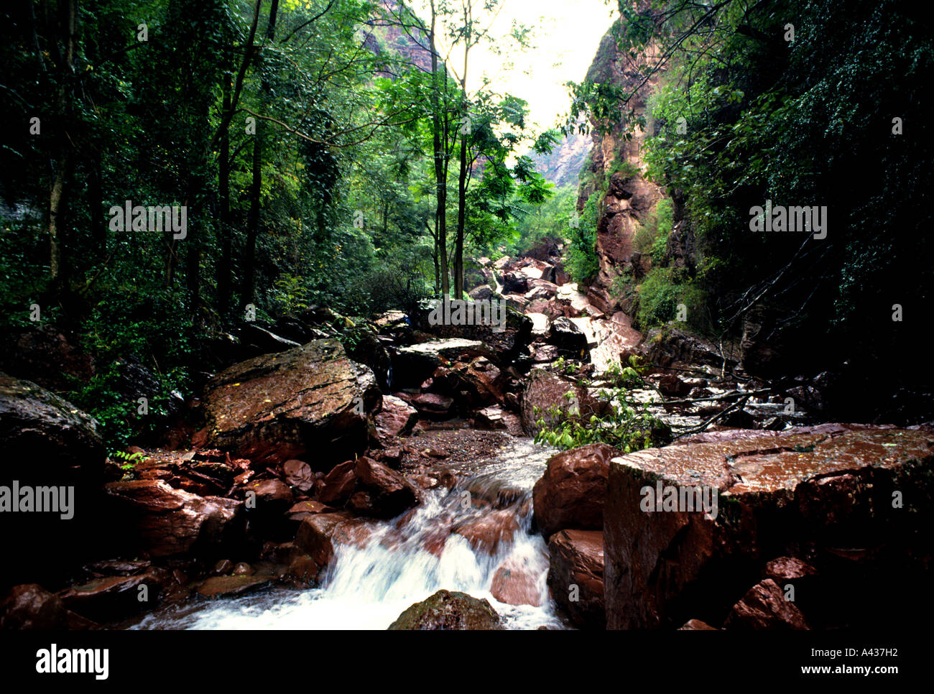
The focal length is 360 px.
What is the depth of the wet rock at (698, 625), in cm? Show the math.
Opposite edges: (677, 630), (718, 630)
Physical span ≈ 19.4 cm
Span in the image = 718 - 677 = 41 px
Depth = focal length × physical span / span in the image = 360 × 19.4 / 41 = 170.3 cm
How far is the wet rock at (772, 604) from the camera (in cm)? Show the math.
Opposite edges: (724, 625), (808, 624)
Physical span ≈ 37.3 cm
Span in the image = √((808 - 724)² + (625 - 624)²) = 84 px
Depth = focal length × physical span / span in the image = 360 × 37.3 / 84 = 159.9 cm
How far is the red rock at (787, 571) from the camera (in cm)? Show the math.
Opposite edges: (763, 575), (816, 569)
Physical span ≈ 25.0 cm
Span in the image = √((816 - 763)² + (575 - 569)²) = 53 px
Depth = focal length × physical span / span in the image = 360 × 25.0 / 53 = 169.8 cm
